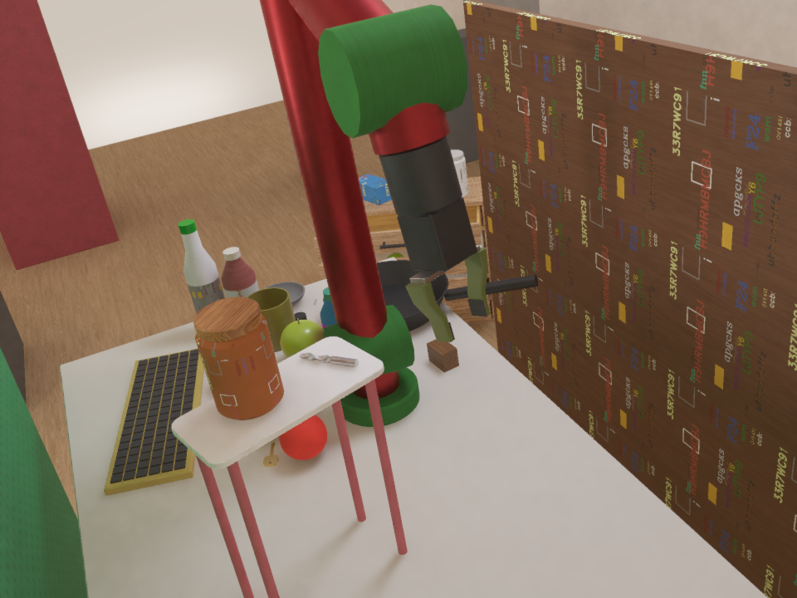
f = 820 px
depth of the keyboard at x=151, y=421 - 4.4 feet
distance from point x=333, y=143 to the bottle at x=199, y=268 - 1.7 feet
the bottle at x=199, y=268 camera distance - 5.0 feet
the jar at x=238, y=358 vs point x=408, y=424 farther - Point x=408, y=424
point x=187, y=581 observed depth - 3.4 feet
more remote of point x=436, y=580 and point x=12, y=115 - Point x=12, y=115
camera depth of point x=333, y=143 - 3.6 feet
